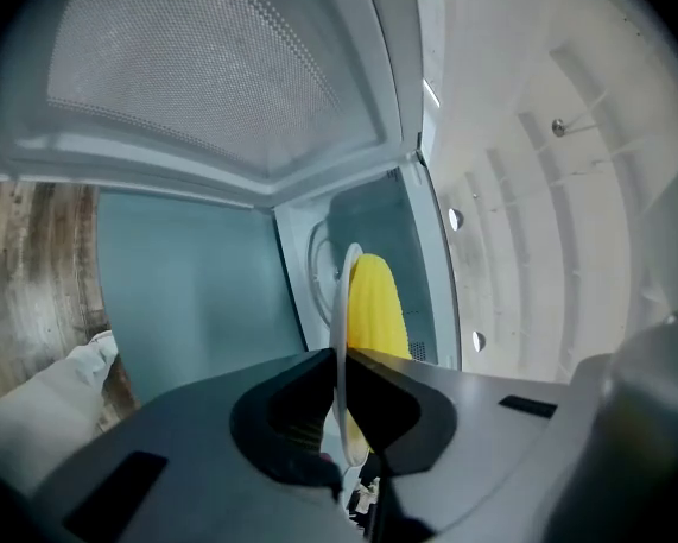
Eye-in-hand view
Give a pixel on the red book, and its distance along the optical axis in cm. can't see any red book
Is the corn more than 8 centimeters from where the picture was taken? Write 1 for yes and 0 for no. 1
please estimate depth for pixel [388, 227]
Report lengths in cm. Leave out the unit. 43.0
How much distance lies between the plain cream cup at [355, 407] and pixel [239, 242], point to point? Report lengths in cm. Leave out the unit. no plain cream cup visible
